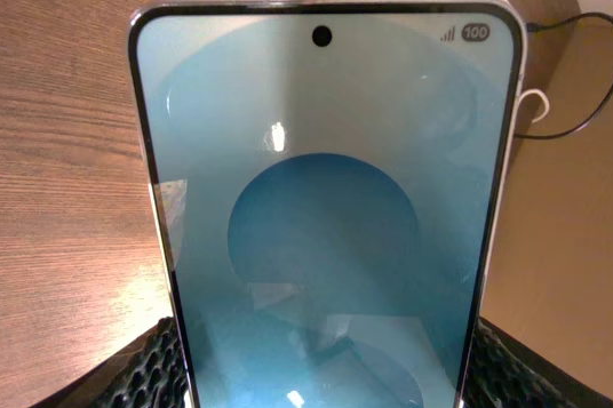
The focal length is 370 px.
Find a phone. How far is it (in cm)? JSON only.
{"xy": [328, 109], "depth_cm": 7.1}
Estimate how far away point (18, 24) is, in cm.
19.1
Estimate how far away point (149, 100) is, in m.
0.071
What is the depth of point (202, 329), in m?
0.087
